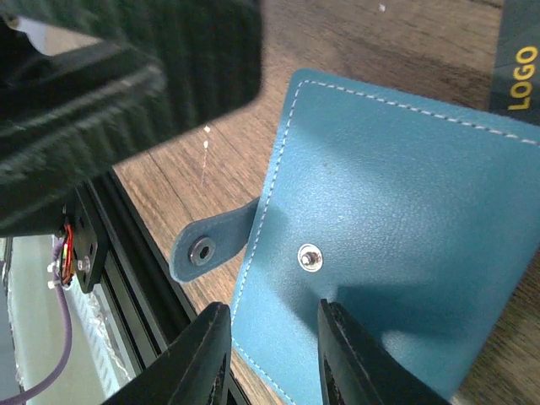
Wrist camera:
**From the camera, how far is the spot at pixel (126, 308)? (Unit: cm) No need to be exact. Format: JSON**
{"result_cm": 26}

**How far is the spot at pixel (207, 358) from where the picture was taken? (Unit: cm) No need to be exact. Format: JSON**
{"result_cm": 7}

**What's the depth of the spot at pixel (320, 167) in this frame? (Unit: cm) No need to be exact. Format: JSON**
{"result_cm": 9}

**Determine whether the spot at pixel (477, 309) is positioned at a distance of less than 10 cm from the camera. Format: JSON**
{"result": true}

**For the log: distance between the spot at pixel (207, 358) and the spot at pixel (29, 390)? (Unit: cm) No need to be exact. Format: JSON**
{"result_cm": 26}

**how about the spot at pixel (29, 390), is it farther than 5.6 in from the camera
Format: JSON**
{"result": true}

